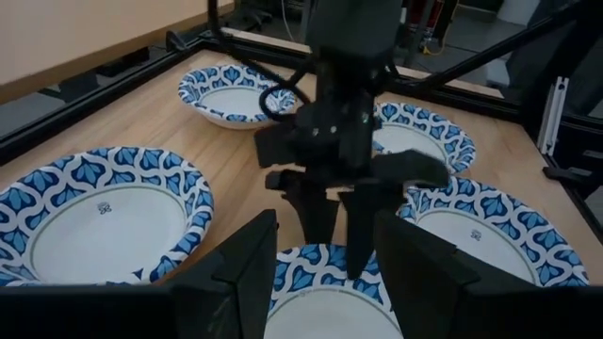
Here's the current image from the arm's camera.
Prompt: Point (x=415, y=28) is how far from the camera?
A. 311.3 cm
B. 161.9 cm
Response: A.

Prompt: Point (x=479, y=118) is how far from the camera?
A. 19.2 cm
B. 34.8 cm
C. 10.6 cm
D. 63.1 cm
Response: D.

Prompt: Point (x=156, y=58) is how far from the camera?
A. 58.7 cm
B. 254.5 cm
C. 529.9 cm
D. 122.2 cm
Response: A.

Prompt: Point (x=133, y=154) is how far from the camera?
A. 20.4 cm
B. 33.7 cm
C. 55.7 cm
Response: B.

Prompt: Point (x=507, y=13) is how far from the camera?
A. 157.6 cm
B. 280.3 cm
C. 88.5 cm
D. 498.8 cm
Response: D.

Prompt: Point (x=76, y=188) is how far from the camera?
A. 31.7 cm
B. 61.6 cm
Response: A.

